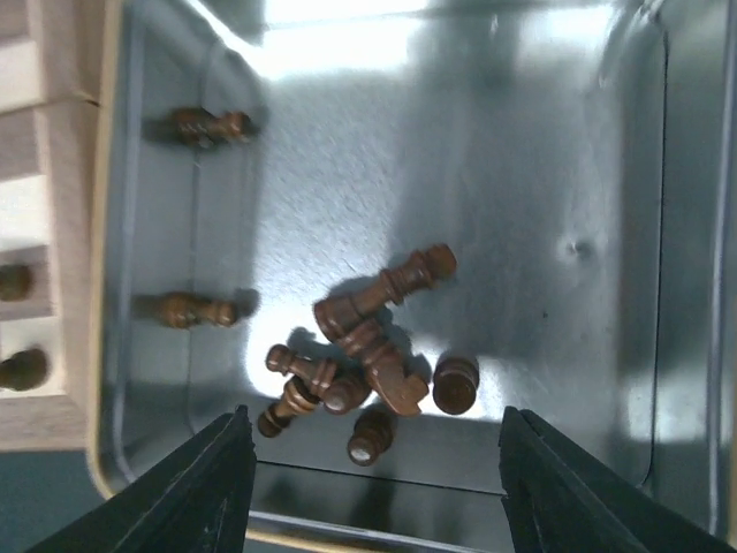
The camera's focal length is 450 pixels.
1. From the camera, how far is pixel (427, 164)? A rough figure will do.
17 cm
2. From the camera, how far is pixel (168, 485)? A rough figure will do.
6 cm
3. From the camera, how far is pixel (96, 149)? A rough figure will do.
19 cm
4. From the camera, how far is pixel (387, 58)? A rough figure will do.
18 cm
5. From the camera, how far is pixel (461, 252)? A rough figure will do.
17 cm
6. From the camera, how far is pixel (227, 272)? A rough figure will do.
19 cm
